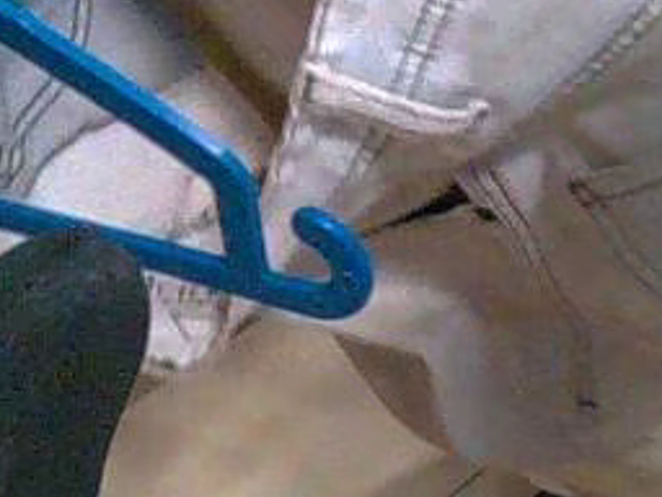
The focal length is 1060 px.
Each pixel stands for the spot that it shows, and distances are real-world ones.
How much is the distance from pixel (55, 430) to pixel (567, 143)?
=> 21.1 cm.
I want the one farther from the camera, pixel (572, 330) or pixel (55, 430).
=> Pixel (572, 330).
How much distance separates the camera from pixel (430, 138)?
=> 25.4 cm.
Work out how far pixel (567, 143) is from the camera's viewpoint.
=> 27.3 cm.
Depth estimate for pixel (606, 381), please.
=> 37.5 cm.
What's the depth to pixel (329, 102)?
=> 24.1 cm.
